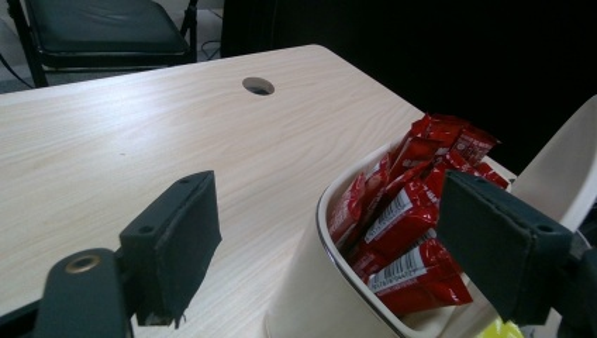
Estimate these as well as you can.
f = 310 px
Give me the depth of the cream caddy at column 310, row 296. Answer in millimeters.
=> 154
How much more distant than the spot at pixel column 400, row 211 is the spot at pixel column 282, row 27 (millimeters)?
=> 1242
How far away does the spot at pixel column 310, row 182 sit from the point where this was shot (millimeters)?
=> 351
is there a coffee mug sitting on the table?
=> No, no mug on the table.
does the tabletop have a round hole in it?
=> Yes, near the far edge.
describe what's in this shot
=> A dark two-fingered gripper is over a light wood-grain table, with one finger in front of an open cream container full of shiny red packets, and a black chair in the background.
